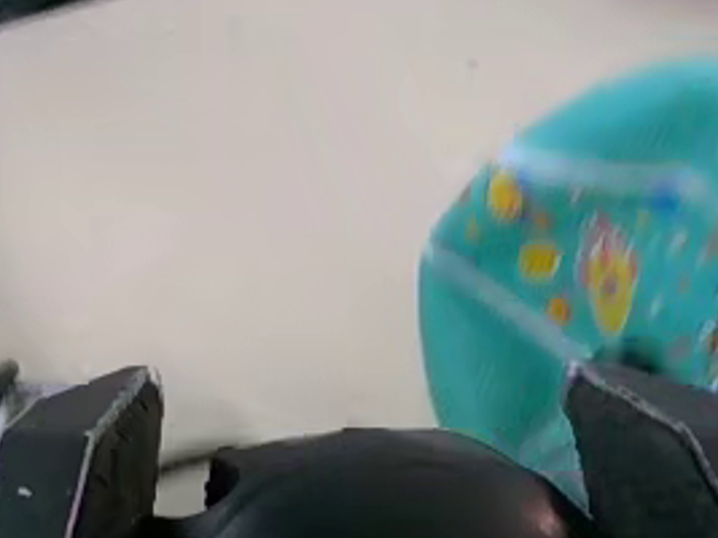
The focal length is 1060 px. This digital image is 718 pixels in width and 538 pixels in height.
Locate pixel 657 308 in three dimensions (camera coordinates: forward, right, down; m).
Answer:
(0.302, 0.084, 0.011)

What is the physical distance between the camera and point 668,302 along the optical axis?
0.30 meters

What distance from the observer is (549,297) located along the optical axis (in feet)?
1.05

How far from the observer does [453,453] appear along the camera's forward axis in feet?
0.28

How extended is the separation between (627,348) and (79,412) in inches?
9.72

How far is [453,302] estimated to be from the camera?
327mm

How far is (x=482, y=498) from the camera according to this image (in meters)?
0.08

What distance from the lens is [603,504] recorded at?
90 mm

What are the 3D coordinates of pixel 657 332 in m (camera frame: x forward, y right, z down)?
(0.301, 0.083, 0.018)

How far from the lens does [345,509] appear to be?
0.253 feet

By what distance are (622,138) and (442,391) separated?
3.54 inches

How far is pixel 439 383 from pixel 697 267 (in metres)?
0.08

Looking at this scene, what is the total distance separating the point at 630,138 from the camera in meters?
0.31

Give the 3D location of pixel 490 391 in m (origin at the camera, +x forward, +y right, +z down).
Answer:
(0.313, 0.039, 0.036)

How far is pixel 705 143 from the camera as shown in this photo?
0.958 feet

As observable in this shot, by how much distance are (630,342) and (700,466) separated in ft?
0.78
